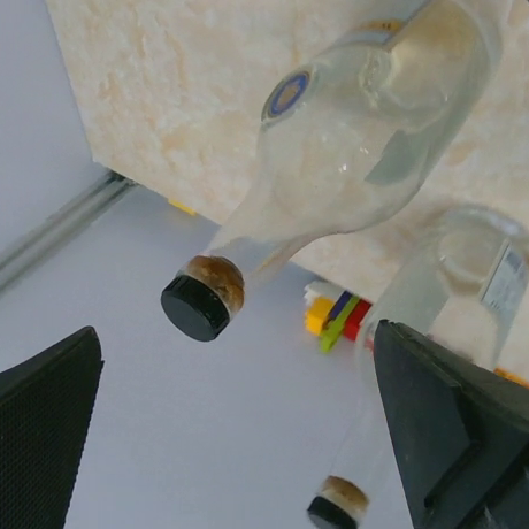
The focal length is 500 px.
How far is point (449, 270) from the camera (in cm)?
36.8
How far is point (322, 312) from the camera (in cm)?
57.3
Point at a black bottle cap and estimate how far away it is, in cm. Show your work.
Location: (193, 306)
Edge pixels: (169, 283), (218, 333)
Size in pixels = sqrt((218 - 169)^2 + (333 - 283)^2) = 70 px
True size: about 2.7 cm
Depth = focal length * true size / size in pixels = 500 * 2.7 / 70 = 19.3 cm
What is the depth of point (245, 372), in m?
0.554
